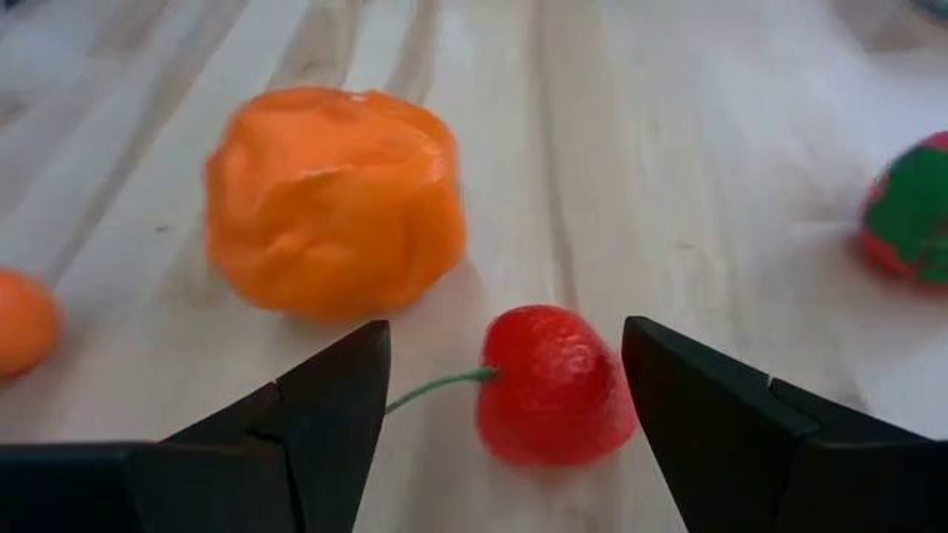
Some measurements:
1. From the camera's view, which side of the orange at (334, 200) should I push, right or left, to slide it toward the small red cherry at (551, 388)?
left
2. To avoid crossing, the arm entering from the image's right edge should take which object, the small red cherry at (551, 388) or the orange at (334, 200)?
the small red cherry
